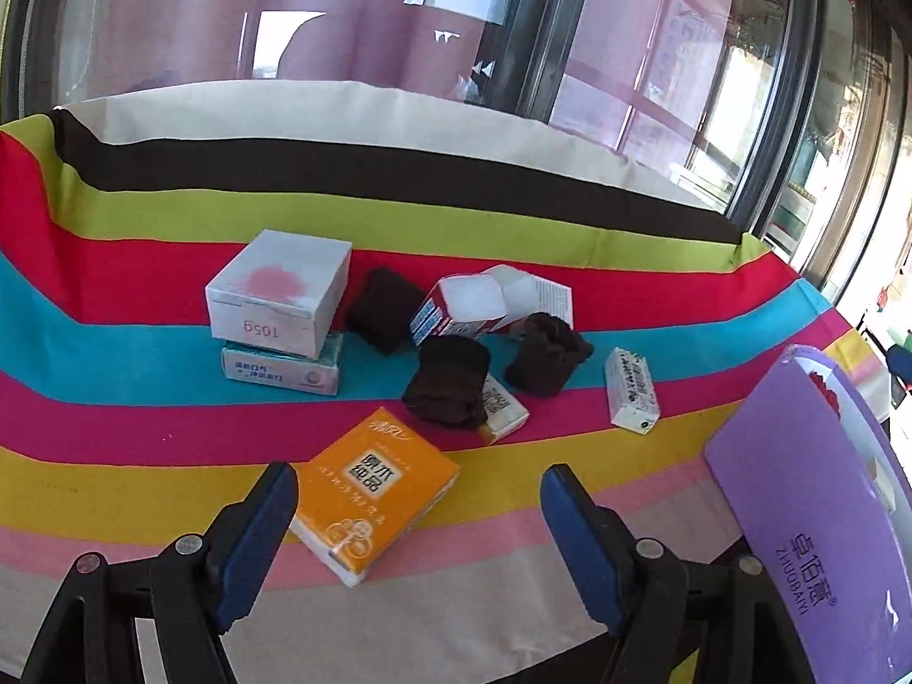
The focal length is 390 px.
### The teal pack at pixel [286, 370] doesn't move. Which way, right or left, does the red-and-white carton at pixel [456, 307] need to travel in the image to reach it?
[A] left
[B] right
[A] left

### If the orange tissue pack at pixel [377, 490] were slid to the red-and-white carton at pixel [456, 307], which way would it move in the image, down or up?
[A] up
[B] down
[A] up

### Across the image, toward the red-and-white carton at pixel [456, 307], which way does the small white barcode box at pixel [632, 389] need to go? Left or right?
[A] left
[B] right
[A] left

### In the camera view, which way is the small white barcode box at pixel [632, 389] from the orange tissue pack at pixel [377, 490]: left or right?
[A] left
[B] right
[B] right

